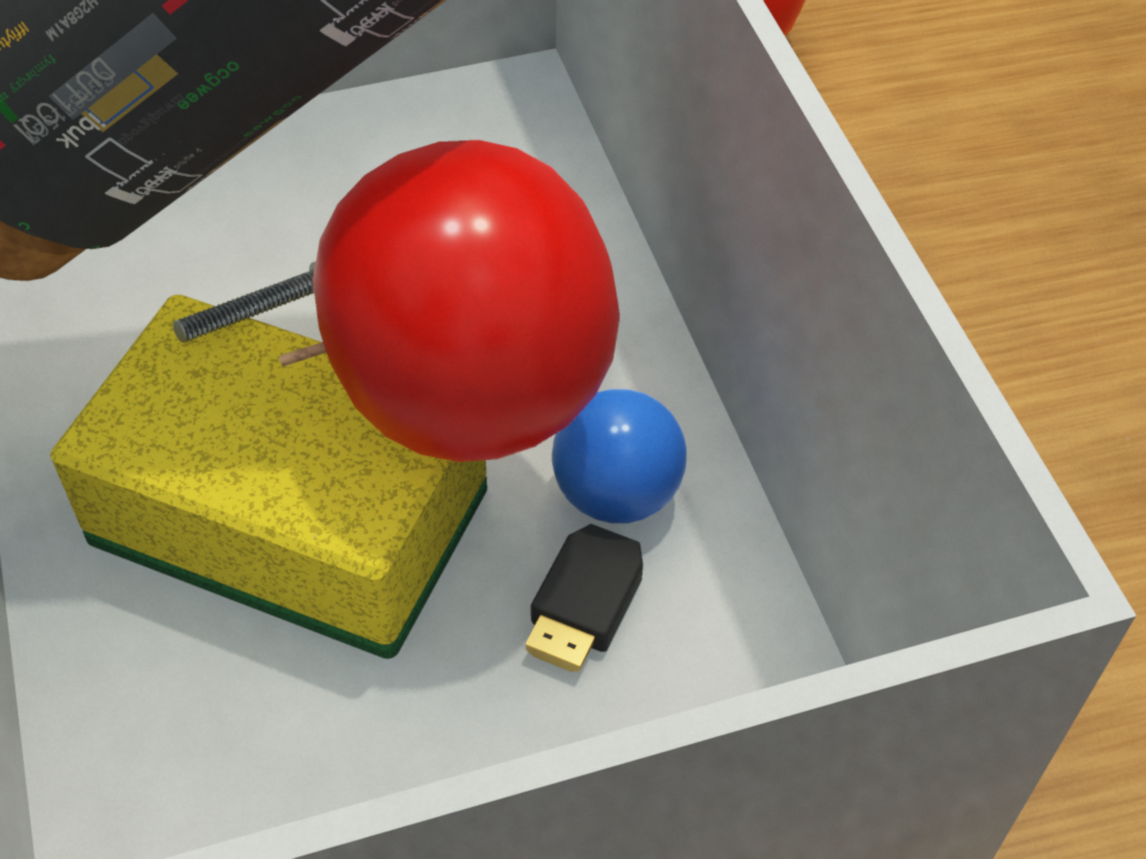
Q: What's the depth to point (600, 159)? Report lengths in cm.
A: about 48 cm
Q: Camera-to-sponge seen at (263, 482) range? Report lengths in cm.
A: about 36 cm
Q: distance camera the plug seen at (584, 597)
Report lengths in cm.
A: about 38 cm
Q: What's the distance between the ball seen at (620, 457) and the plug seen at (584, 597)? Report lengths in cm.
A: about 3 cm
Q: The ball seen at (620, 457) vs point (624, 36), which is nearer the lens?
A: the ball seen at (620, 457)
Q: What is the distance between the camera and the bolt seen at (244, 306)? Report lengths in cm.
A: about 38 cm
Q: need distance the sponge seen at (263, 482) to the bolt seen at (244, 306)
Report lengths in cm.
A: about 5 cm
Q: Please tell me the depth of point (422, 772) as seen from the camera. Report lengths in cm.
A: about 36 cm
